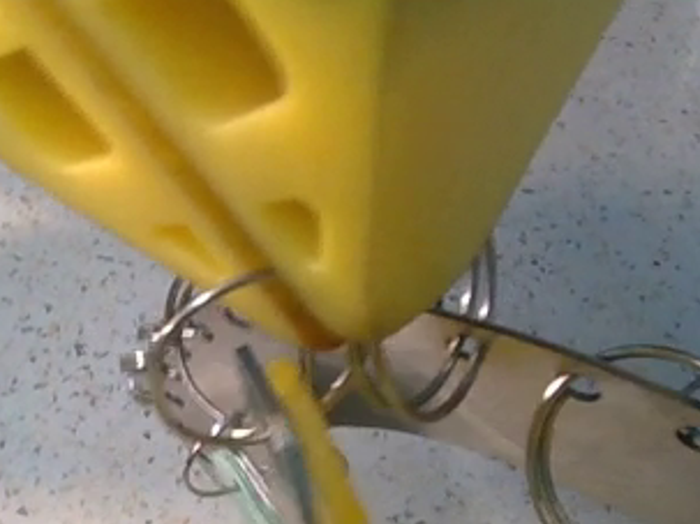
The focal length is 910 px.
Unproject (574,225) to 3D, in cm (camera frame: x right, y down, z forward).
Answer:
(7.8, -1.3, 32.2)

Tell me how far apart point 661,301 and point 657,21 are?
178 millimetres

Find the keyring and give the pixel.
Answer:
(673, 499)

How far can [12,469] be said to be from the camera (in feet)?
0.839

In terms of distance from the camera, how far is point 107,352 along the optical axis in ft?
0.942

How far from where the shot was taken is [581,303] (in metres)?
0.295

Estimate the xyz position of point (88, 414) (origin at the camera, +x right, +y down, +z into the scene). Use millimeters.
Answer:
(-79, 46, 269)

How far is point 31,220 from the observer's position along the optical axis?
0.336 meters

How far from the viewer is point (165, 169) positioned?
0.061m

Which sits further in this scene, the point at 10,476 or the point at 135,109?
the point at 10,476

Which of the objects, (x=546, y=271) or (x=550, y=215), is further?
(x=550, y=215)

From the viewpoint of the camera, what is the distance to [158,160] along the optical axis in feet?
0.199

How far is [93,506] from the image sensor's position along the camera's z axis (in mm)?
246

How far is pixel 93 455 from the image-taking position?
0.258 m

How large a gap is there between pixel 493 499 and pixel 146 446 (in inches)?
3.92

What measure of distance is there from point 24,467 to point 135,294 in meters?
0.072

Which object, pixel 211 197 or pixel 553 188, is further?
pixel 553 188
